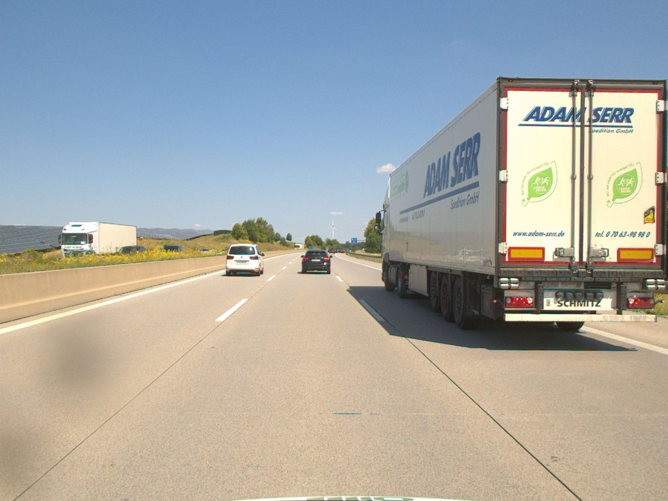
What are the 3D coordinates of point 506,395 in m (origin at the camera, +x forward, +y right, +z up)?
(7.21, 1.83, -1.47)

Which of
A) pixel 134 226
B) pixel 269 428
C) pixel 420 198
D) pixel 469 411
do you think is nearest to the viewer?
pixel 269 428

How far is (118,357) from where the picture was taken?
9.29 meters

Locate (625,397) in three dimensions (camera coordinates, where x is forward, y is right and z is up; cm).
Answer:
(707, 304, -146)

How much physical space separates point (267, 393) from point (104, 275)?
14.6m

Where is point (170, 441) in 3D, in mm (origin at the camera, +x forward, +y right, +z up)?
(5393, -1315, -1460)

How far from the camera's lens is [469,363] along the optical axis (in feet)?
29.8

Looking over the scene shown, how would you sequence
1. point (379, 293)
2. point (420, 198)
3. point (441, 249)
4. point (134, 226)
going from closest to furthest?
point (441, 249) → point (420, 198) → point (379, 293) → point (134, 226)

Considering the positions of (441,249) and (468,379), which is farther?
(441,249)

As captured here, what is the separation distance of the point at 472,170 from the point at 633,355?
398 cm

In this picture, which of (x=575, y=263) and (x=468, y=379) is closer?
(x=468, y=379)

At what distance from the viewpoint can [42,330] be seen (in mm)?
12200

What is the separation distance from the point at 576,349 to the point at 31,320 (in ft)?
34.7

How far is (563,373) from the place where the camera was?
27.8 ft

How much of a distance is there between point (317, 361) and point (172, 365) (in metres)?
1.94

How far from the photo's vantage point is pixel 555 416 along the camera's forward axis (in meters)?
6.31

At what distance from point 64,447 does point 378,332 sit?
7.75m

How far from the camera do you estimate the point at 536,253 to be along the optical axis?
929 centimetres

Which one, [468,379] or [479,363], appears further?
[479,363]

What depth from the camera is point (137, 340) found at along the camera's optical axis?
1101 centimetres

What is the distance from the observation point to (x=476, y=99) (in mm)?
11721

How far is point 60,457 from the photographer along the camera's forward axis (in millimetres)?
4918

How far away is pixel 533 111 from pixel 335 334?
198 inches
